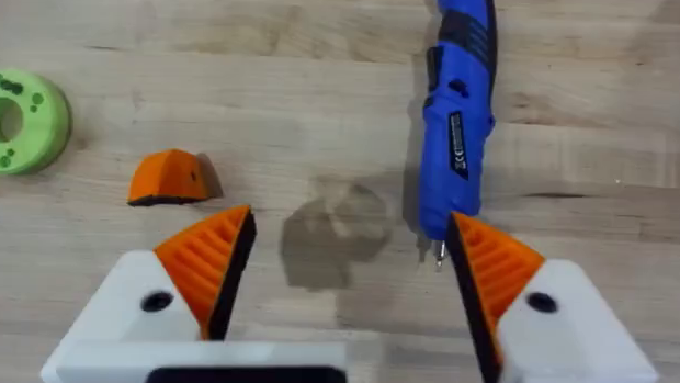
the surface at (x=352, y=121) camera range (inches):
13.5
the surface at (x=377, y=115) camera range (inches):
13.5
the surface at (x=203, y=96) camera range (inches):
13.7
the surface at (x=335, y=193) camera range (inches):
13.4
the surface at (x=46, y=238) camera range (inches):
13.6
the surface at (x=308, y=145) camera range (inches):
13.5
